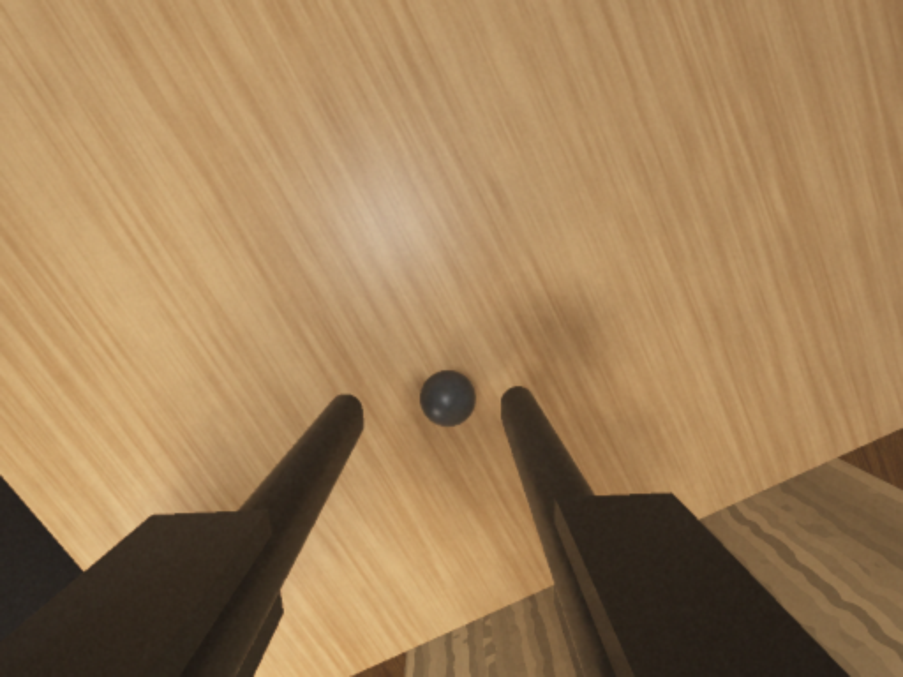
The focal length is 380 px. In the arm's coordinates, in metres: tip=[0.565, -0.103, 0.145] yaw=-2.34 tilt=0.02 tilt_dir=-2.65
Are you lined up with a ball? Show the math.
Ball: pixel (447, 397)
Spot straight below the gripper: (437, 344)
Error right in the picture ≈ 0.006 m
Error up in the picture ≈ -0.028 m
Picture right, in the arm's axes = (cos(yaw), sin(yaw)) = (cos(-2.34), sin(-2.34)) = (-0.696, -0.718)
Picture up, in the arm's axes = (-sin(yaw), cos(yaw)) = (0.718, -0.696)
Move = error right × picture right + error up × picture up = 0.006 × (-0.696, -0.718) + (-0.028) × (0.718, -0.696) = (-0.024, 0.015) m
Target = tip + move = (0.565, -0.103) + (-0.024, 0.015) = (0.541, -0.088) m
Length of the move = √((-0.024)² + 0.015²) = 0.028 m
Lined up (within 0.02 m)? 0.028 ≥ 0.02, so no
